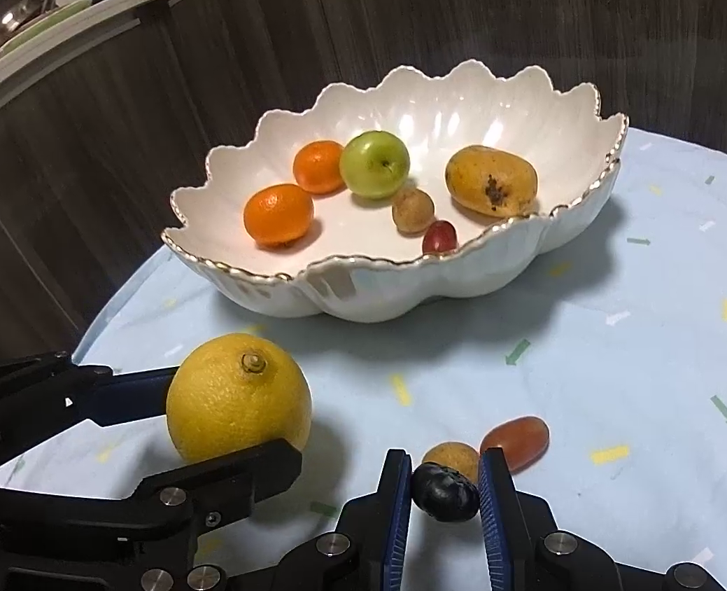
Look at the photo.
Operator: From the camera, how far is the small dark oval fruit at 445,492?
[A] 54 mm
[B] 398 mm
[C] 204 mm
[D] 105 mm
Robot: [D]
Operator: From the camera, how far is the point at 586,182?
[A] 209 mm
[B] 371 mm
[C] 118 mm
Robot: [A]
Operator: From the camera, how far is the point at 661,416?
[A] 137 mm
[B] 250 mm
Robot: [A]
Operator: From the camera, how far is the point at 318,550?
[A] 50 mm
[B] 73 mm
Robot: [B]
